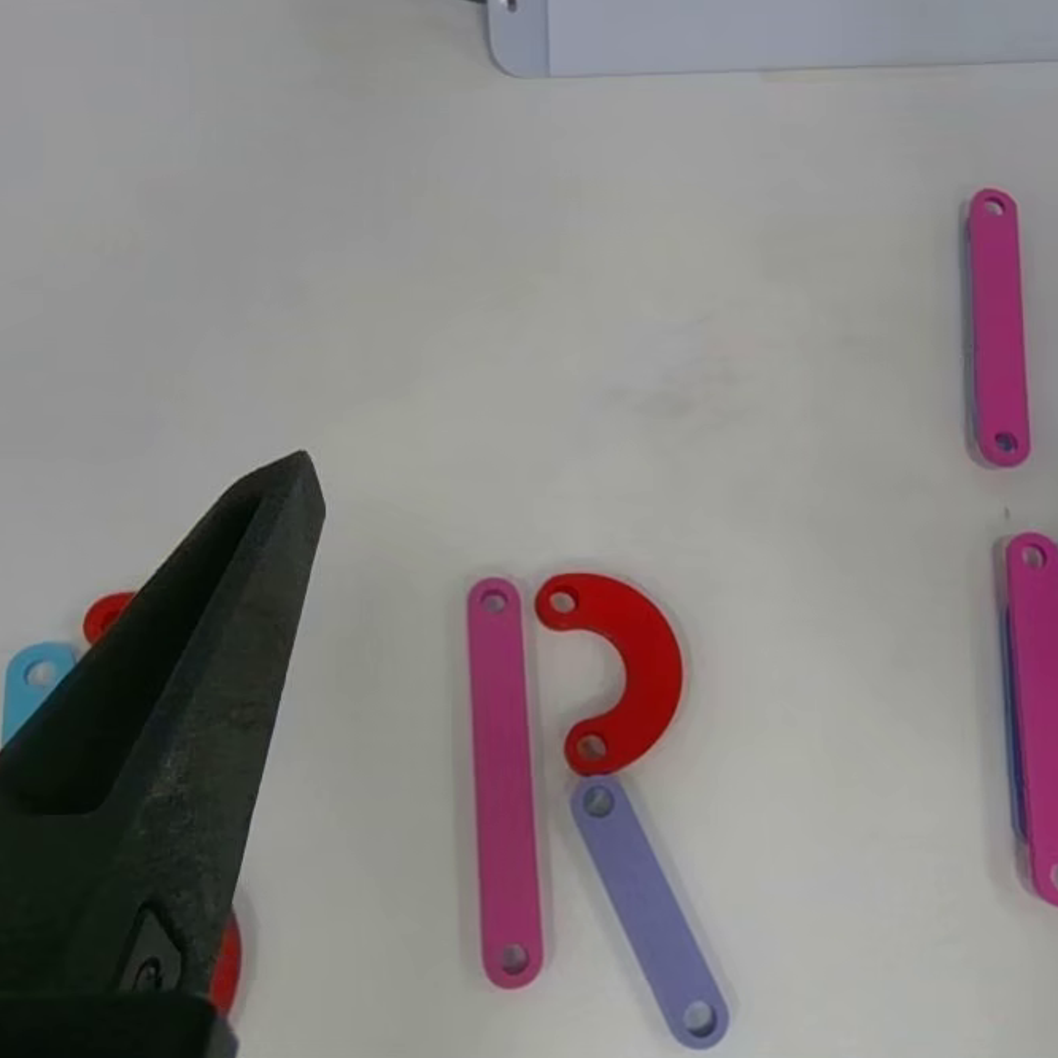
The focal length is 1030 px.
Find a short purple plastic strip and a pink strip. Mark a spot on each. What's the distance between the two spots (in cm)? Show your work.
Short purple plastic strip: pixel (621, 850), depth ≈ 32.3 cm
Pink strip: pixel (501, 723), depth ≈ 33.3 cm
Difference across the image ≈ 5.5 cm
Depth difference = 33.3 - 32.3 = 1.0 cm
Total distance = sqrt(difference across the image^2 + depth difference^2) = sqrt(5.5^2 + 1.0^2) = 5.6 cm
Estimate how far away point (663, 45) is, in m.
0.457
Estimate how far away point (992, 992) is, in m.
0.326
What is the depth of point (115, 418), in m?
0.364
